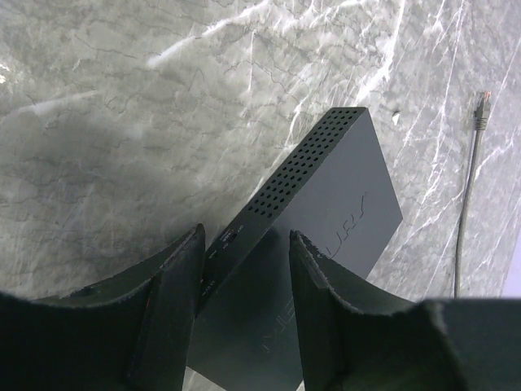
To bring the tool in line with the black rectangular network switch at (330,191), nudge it right.
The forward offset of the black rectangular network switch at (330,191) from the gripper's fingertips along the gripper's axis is 3.2 centimetres.
